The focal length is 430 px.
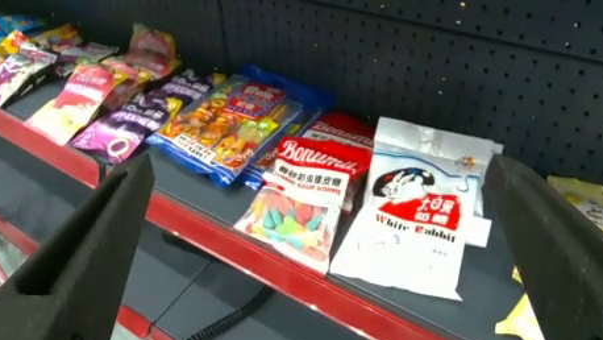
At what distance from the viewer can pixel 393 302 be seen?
0.44m

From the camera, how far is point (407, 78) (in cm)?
60.8

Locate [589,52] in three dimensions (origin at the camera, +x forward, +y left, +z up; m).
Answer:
(0.477, -0.307, 0.125)

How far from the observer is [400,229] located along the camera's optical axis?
1.537 feet

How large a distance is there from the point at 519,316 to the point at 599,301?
38.4 cm

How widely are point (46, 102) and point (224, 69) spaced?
0.31m

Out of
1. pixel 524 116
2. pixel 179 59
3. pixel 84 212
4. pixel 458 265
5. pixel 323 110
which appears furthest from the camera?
pixel 179 59

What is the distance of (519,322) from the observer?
410mm

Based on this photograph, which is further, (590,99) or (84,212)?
(590,99)

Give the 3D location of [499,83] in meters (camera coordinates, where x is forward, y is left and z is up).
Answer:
(0.547, -0.244, 0.106)

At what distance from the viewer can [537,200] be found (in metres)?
0.11

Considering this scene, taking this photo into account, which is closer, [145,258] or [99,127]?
[99,127]

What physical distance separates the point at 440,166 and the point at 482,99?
0.12m

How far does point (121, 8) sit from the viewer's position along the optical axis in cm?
83.3

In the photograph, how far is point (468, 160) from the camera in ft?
1.74

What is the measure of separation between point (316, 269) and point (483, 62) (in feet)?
1.06

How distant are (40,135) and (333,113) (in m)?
0.46

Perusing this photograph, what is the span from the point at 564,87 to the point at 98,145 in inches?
23.86

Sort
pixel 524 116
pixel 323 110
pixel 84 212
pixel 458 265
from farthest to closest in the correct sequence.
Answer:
pixel 323 110 → pixel 524 116 → pixel 458 265 → pixel 84 212

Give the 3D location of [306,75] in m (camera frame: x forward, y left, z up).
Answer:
(0.694, -0.008, 0.149)

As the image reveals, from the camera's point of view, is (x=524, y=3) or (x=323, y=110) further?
(x=323, y=110)

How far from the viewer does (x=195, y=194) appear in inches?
21.70

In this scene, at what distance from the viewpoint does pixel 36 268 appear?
8.2 cm
